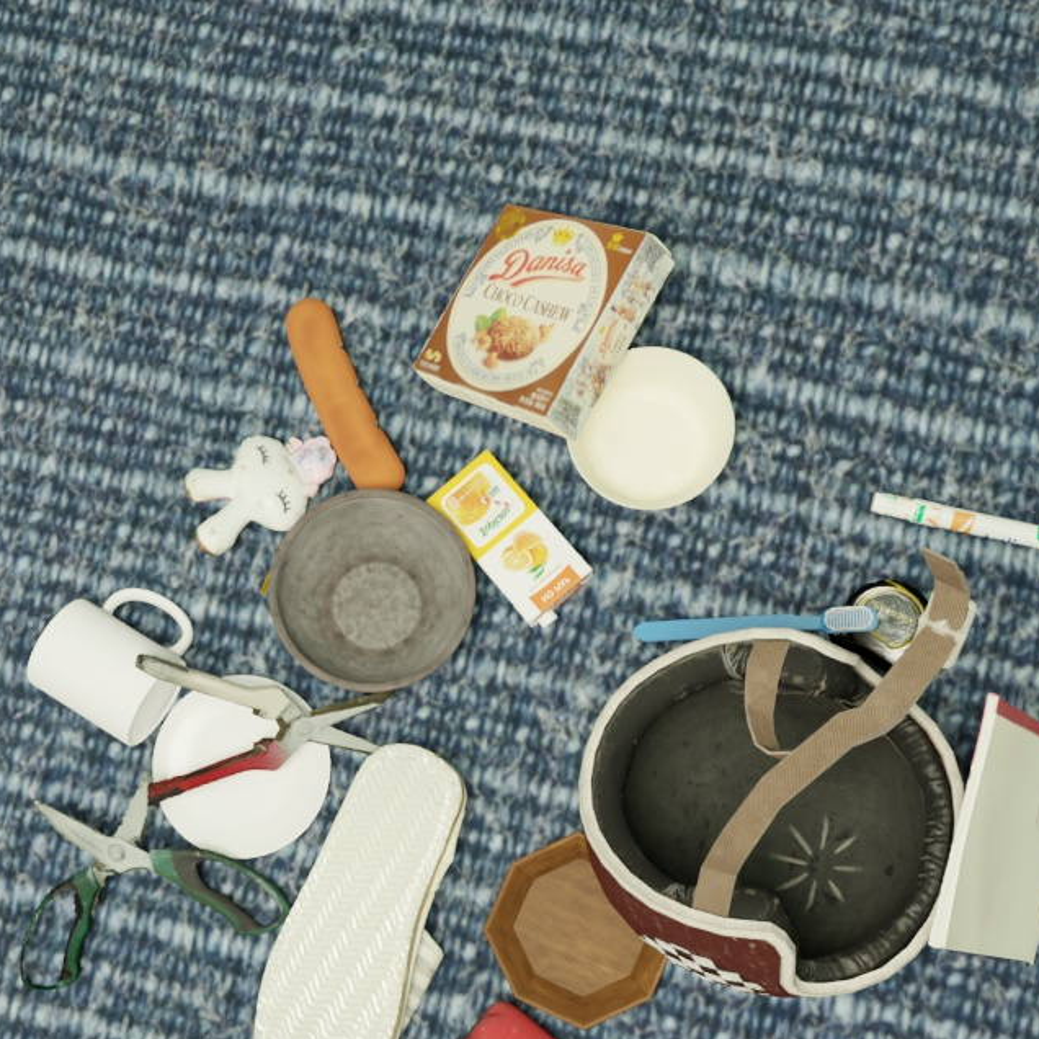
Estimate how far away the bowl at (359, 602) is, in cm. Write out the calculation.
Opposite edges: (265, 590), (477, 590)
Actual span ≈ 15.3 cm
Apparent span = 477 − 265 = 212 px
Focal length ≈ 1500 px
Distance = focal length × actual span / apparent span = 1500 × 15.3 / 212 = 108.3 cm
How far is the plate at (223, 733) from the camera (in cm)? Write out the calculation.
Opposite edges: (246, 674), (246, 859)
Actual span ≈ 13.8 cm
Apparent span = 859 − 674 = 185 px
Distance = focal length × actual span / apparent span = 1500 × 13.8 / 185 = 111.9 cm
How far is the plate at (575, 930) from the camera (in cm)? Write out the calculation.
Opposite edges: (517, 861), (617, 1015)
Actual span ≈ 12.9 cm
Apparent span = √((617 − 517)² + (1015 − 861)²) = 184 px
Distance = focal length × actual span / apparent span = 1500 × 12.9 / 184 = 105.2 cm
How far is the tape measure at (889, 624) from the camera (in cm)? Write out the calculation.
Opposite edges: (902, 583), (860, 652)
Actual span ≈ 5.6 cm
Apparent span = √((902 − 860)² + (652 − 583)²) = 81 px
Distance = focal length × actual span / apparent span = 1500 × 5.6 / 81 = 103.7 cm
